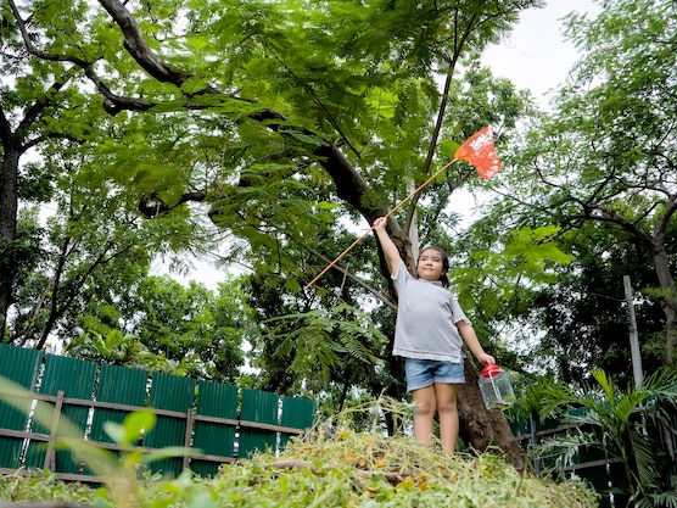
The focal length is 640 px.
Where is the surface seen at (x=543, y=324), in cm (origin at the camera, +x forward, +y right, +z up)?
(1356, 431, -148)

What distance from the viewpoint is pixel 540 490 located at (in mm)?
2498

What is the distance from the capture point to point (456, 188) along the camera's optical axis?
13939 mm

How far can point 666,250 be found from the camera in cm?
1228

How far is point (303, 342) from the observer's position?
17.4 feet

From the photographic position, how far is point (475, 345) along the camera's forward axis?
4.01 meters

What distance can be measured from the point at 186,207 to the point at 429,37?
3.30m

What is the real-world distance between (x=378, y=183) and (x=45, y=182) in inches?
410

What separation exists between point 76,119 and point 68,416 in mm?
4133

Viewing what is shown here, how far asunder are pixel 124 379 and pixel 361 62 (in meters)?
4.15

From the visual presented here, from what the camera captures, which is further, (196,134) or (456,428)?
(196,134)

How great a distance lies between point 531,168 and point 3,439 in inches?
395

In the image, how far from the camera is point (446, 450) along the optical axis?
9.04 ft

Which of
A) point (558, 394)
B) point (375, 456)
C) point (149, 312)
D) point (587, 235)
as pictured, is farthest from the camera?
point (149, 312)

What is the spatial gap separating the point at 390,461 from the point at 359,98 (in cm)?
318

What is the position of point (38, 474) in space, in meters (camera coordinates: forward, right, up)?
(3.13, -1.47, -1.08)

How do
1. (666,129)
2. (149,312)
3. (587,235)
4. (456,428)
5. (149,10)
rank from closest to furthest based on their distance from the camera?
(456,428)
(149,10)
(666,129)
(587,235)
(149,312)

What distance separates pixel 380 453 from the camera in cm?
240

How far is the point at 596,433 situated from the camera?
632 cm

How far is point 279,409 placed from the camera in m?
7.87

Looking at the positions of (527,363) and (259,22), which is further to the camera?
(527,363)

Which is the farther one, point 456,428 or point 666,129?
point 666,129

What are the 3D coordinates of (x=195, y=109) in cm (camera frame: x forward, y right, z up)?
(509, -113, 115)
